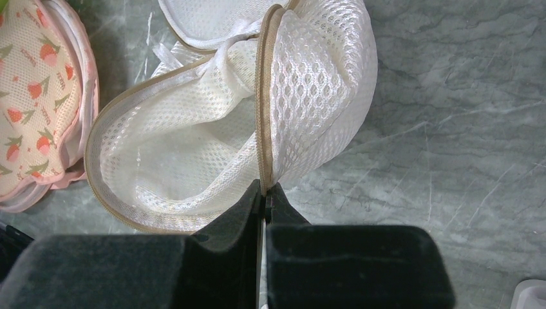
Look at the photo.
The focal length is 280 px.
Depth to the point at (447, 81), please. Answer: 17.9 cm.
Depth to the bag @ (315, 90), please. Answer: 12.1 cm.
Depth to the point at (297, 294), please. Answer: 3.0 cm.
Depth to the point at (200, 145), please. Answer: 20.2 cm.
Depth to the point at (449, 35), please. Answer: 17.5 cm.
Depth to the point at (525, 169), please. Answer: 16.9 cm.
